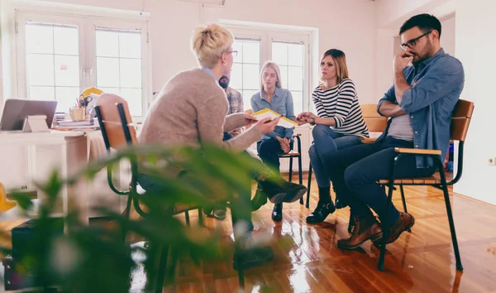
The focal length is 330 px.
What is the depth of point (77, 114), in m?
2.203
